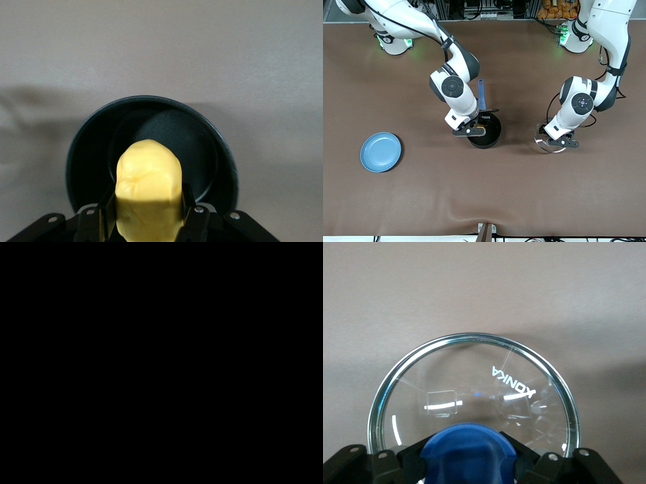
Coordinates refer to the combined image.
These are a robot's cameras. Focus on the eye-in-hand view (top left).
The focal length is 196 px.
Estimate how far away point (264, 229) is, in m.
0.10
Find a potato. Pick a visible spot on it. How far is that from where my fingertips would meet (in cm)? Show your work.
Where the fingertips would meet: at (150, 192), depth: about 16.4 cm
Potato: at (149, 187), depth: about 13.2 cm
Ahead = object depth - fingertip depth = 13.2 - 16.4 = -3.2 cm
Right of the fingertips: about 0.2 cm
Down from the fingertips: about -1.5 cm
Total distance = sqrt(ahead^2 + right^2 + down^2) = sqrt((-3.2)^2 + 0.2^2 + (-1.5)^2) = 3.5 cm
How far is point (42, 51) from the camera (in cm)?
28.3
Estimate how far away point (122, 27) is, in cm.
26.1
